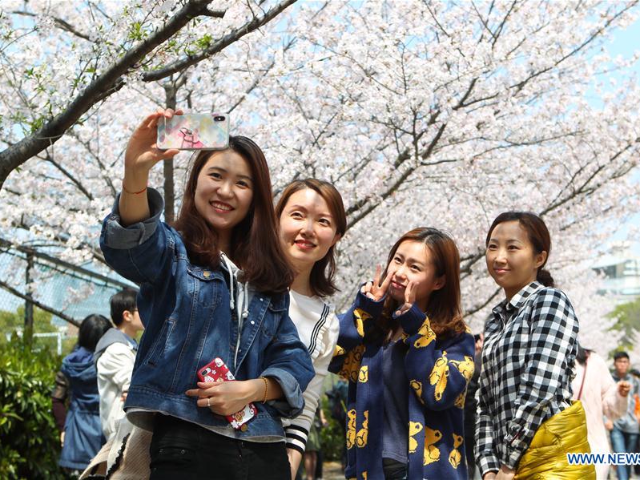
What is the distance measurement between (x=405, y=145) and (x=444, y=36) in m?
1.31

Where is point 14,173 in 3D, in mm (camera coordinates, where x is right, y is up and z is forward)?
(-3760, 819, 9665)

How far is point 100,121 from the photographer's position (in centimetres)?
951

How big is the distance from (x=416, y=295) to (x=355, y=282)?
762cm

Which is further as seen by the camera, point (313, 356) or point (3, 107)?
point (3, 107)

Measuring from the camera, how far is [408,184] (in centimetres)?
973

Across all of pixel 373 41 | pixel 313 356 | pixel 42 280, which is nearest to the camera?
pixel 313 356

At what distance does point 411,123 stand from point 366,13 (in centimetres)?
151

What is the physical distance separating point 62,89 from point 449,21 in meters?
5.45

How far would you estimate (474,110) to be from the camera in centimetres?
881

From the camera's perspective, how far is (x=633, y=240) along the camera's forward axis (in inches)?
570

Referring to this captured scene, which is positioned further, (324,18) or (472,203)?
(472,203)

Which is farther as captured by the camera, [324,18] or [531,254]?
[324,18]

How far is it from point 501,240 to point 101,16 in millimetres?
6153

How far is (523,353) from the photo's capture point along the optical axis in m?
3.17

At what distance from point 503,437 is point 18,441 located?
515 centimetres

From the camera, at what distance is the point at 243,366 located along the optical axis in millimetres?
2197

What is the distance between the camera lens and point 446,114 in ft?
26.9

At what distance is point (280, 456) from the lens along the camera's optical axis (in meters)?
2.20

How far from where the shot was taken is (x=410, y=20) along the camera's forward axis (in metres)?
8.77

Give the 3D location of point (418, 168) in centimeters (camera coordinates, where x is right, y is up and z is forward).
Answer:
(109, 79, 858)

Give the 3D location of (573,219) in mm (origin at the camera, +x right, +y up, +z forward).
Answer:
(3652, 300, 11184)

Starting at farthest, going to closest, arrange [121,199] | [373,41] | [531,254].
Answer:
[373,41] > [531,254] > [121,199]
